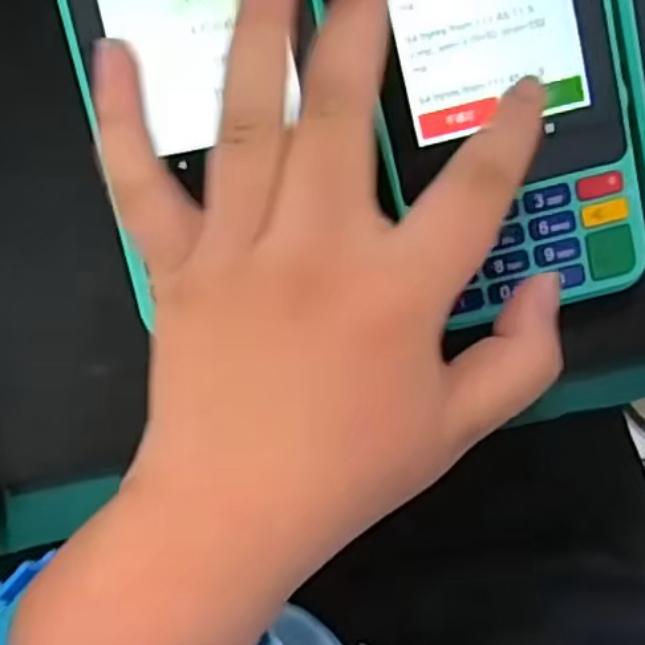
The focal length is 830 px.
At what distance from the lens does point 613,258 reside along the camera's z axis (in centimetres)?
25.2

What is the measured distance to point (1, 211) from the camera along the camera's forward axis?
299mm

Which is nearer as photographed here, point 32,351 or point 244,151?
point 244,151

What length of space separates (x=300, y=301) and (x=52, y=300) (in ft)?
0.485

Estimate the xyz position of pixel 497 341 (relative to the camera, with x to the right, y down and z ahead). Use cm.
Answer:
(4.5, 0.5, 21.4)

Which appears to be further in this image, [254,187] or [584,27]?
[584,27]

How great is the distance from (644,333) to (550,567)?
0.617 feet

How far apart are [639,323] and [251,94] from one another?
0.160 meters

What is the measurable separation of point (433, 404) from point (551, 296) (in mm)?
43

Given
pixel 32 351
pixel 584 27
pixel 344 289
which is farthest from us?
pixel 32 351

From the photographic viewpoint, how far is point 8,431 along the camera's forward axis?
0.293 metres

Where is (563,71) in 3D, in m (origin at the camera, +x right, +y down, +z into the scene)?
(0.070, -0.074, 0.239)

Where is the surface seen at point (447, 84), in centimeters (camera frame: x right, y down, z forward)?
(3.7, -7.0, 24.1)

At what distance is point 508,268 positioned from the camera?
25.3 centimetres

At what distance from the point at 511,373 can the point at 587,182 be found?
2.82 inches

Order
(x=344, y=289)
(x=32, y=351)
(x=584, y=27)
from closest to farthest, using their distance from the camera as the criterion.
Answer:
(x=344, y=289)
(x=584, y=27)
(x=32, y=351)

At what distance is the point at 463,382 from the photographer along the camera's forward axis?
211 mm

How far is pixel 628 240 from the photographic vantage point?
251mm

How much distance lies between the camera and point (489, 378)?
212 millimetres

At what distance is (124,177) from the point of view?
8.13 inches

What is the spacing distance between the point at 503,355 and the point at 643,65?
9.9cm

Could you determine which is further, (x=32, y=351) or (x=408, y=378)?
(x=32, y=351)

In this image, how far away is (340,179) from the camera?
196 millimetres
